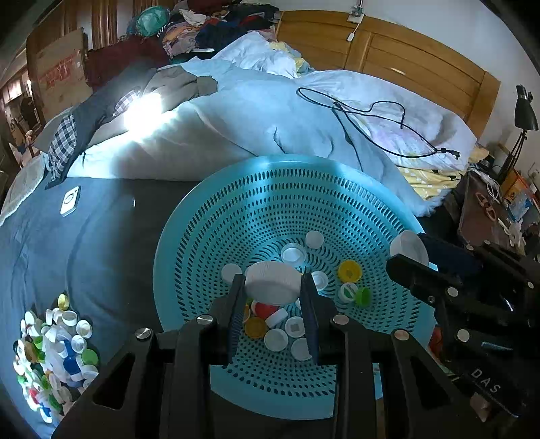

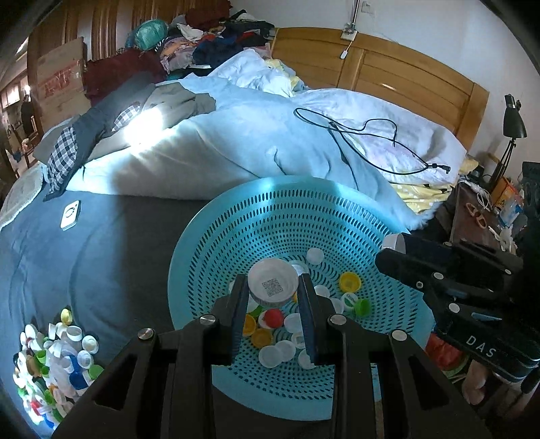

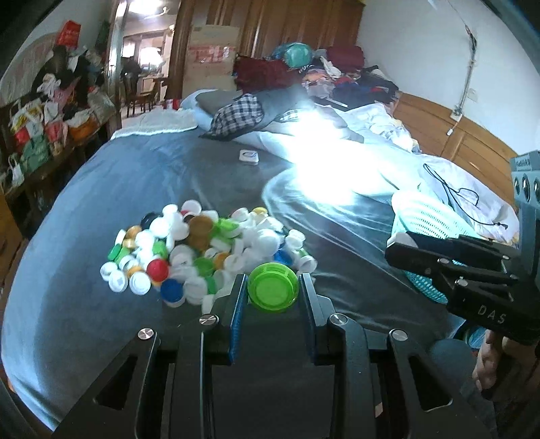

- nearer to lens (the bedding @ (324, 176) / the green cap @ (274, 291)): the green cap
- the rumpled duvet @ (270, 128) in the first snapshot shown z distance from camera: 38 centimeters
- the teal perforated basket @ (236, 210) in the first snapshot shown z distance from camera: 32 centimeters
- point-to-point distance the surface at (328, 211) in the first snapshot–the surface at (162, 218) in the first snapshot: 31 centimeters
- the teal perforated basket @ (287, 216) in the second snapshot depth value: 38 centimeters
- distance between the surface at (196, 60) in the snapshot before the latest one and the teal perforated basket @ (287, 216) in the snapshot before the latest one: 139 centimeters
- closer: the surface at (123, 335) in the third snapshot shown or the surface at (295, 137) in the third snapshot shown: the surface at (123, 335) in the third snapshot shown
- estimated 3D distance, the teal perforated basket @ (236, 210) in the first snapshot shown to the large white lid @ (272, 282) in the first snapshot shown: 23 centimeters
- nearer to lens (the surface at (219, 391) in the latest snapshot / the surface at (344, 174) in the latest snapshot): the surface at (219, 391) in the latest snapshot
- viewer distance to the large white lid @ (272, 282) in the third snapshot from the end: 10 centimeters
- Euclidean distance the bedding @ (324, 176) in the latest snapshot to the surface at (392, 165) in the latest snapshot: 27 centimeters
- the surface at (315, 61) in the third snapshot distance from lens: 141 centimeters
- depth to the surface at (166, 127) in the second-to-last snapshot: 55 centimeters
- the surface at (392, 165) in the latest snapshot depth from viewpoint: 63 centimeters
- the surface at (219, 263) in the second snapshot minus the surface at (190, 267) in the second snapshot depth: 7 centimeters
